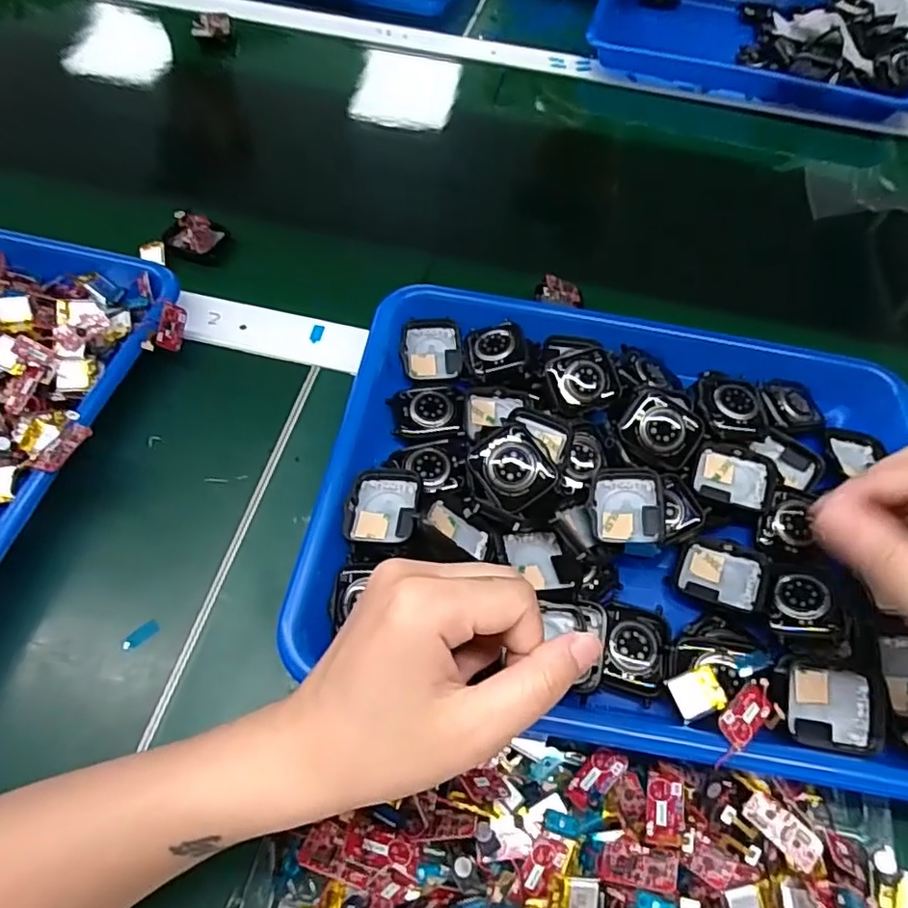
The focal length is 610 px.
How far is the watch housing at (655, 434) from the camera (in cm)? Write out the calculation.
Edge pixels: (627, 408), (693, 452)
Actual size: about 4.4 cm
Size in the image = sqrt((693 - 627)^2 + (452 - 408)^2) = 79 px
Depth = focal length * actual size / size in the image = 610 * 4.4 / 79 = 34.0 cm
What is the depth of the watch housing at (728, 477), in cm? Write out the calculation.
Edge pixels: (695, 465), (774, 489)
Actual size: about 4.6 cm
Size in the image = sqrt((774 - 695)^2 + (489 - 465)^2) = 83 px
Depth = focal length * actual size / size in the image = 610 * 4.6 / 83 = 33.8 cm
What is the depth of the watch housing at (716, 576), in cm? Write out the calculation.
Edge pixels: (678, 564), (768, 586)
Actual size: about 4.7 cm
Size in the image = sqrt((768 - 678)^2 + (586 - 564)^2) = 93 px
Depth = focal length * actual size / size in the image = 610 * 4.7 / 93 = 30.8 cm
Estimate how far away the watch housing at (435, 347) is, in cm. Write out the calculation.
Edge pixels: (400, 351), (462, 352)
Actual size: about 3.8 cm
Size in the image = sqrt((462 - 400)^2 + (352 - 351)^2) = 62 px
Depth = focal length * actual size / size in the image = 610 * 3.8 / 62 = 37.4 cm
